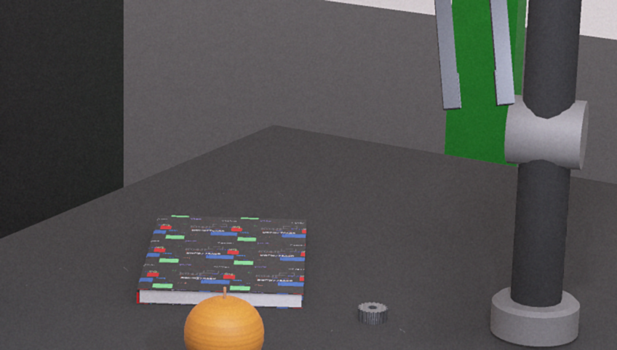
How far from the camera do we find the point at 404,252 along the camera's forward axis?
6.361 ft

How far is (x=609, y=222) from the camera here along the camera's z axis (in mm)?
2058

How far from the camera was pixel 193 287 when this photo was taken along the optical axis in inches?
69.91

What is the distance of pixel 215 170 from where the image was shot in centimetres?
220.6

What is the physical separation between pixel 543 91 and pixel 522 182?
0.289 ft

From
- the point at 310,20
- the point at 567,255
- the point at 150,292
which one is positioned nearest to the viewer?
the point at 150,292

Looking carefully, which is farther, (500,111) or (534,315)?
(500,111)

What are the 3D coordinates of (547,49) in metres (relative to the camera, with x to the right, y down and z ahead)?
(0.207, -0.108, 1.626)

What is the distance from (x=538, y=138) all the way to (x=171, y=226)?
47.0cm

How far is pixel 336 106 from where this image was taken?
514.5 cm

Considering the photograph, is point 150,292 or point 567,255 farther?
point 567,255

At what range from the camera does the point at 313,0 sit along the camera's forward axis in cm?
658.0

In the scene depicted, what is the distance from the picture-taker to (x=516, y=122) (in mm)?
1647

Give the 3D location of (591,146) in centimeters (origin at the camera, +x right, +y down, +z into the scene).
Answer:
(72.5, -7.4, 482.6)

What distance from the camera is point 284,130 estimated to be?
2.391m

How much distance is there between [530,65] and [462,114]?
133.5cm

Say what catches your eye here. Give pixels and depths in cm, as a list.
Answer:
- book (225,259): 185.5 cm

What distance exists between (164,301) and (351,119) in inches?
128.67
